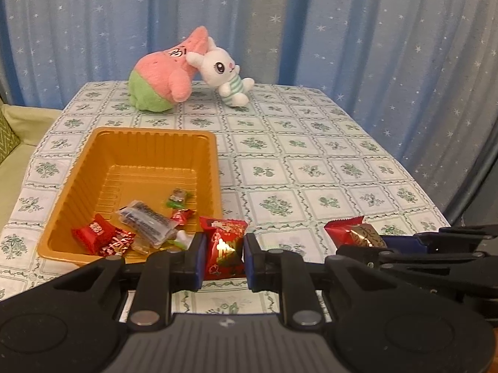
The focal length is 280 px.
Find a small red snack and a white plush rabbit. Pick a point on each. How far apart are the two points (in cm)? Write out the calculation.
Small red snack: pixel (96, 235), depth ≈ 32.2 cm
White plush rabbit: pixel (218, 69), depth ≈ 63.2 cm
Difference in the image plane ≈ 35.7 cm
Depth difference = 63.2 - 32.2 = 31.0 cm
Total distance = √(difference in the image plane² + depth difference²) = √(35.7² + 31.0²) = 47.3 cm
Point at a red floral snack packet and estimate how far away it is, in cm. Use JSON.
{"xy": [224, 234], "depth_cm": 15.2}
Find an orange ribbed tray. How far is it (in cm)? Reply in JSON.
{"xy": [123, 165], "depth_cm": 47.5}
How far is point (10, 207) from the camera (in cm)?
75.6
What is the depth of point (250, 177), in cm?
49.2
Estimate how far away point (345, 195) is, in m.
0.482
